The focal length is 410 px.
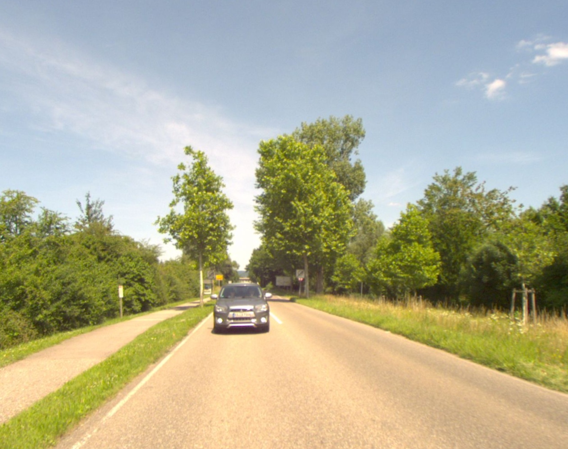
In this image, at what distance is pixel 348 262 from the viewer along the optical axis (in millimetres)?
49543

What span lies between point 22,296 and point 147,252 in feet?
60.9

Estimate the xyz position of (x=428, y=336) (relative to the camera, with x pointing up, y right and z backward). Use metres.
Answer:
(-3.05, 3.86, -11.21)

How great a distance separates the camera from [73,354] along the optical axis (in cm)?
1028

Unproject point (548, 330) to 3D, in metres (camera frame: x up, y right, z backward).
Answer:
(-2.44, 5.94, -9.67)

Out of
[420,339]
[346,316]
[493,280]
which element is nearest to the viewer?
[420,339]

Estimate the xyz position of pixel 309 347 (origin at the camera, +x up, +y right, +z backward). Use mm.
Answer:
(-3130, 597, -10241)

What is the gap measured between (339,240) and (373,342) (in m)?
28.7

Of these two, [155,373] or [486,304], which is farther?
[486,304]

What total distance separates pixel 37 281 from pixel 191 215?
12.4 m

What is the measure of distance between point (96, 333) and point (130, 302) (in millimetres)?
9798

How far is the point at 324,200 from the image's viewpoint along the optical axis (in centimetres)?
3596

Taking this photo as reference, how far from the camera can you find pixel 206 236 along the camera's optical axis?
27.3 metres

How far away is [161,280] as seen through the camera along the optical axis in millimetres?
35685

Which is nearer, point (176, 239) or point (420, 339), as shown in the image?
point (420, 339)

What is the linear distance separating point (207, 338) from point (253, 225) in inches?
1102

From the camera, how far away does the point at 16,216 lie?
16.4 meters

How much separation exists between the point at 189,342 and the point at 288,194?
2819 cm

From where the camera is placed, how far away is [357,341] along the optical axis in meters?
11.8

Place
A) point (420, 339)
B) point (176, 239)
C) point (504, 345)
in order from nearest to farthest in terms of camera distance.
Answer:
1. point (504, 345)
2. point (420, 339)
3. point (176, 239)

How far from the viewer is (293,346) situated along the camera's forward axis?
10.5m

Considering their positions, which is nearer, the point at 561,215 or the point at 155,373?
the point at 155,373

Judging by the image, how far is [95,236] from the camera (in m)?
26.6
